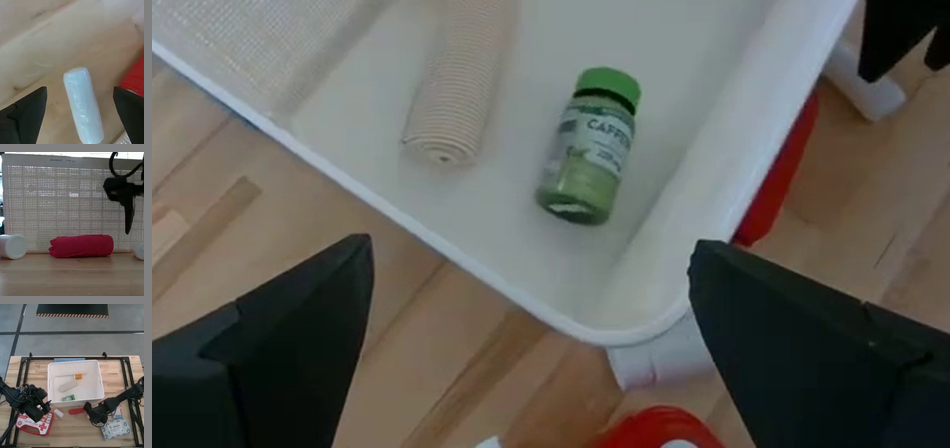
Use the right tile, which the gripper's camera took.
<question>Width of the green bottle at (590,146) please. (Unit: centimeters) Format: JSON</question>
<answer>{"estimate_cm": 4.8}</answer>
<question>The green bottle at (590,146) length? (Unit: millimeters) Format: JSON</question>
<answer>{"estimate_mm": 105}</answer>
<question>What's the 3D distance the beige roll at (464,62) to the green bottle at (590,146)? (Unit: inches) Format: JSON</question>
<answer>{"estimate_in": 4.4}</answer>
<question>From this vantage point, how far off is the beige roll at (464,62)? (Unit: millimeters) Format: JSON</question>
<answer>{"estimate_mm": 381}</answer>
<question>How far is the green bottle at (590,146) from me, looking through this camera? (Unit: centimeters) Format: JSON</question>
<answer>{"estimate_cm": 33.5}</answer>
